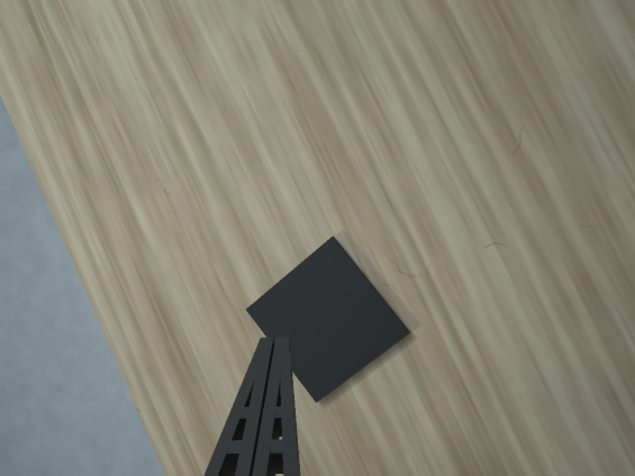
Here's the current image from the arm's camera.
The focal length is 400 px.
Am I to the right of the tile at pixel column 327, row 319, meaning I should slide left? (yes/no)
no
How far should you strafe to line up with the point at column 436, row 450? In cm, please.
right: 6.6cm
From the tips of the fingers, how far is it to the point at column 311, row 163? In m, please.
~0.105m
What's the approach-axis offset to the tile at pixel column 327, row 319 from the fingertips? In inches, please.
~2.1in
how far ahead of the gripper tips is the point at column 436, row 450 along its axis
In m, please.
~0.007m
